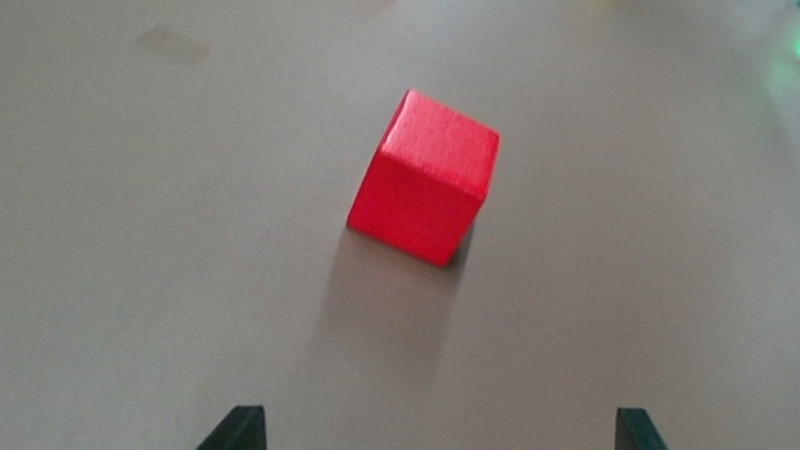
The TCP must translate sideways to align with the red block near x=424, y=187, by 1.2 cm left.
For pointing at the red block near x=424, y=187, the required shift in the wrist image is up.
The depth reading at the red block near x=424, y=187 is 24.5 cm.
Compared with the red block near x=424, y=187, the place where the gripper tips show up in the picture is lower.
